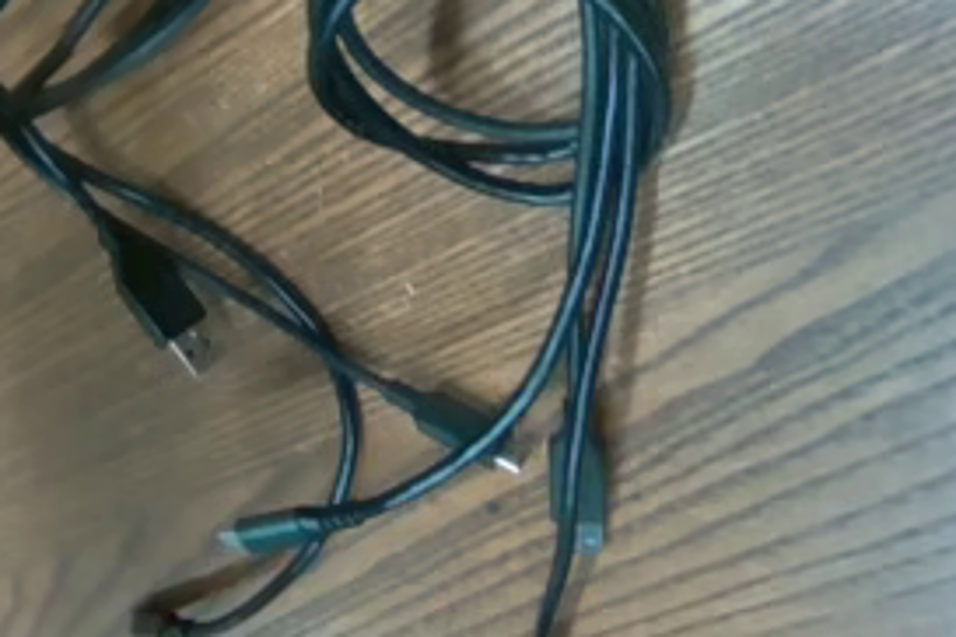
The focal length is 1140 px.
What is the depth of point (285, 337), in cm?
32.4
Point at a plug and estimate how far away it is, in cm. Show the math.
Location: (159, 295)
Opposite edges: (105, 238), (209, 342)
Size in pixels = sqrt((209 - 105)^2 + (342 - 238)^2) = 147 px
Physical size ≈ 4.2 cm
Depth = focal length * physical size / size in pixels = 1140 * 4.2 / 147 = 32.6 cm
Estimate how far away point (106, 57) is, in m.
0.309
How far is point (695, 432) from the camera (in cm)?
27.4
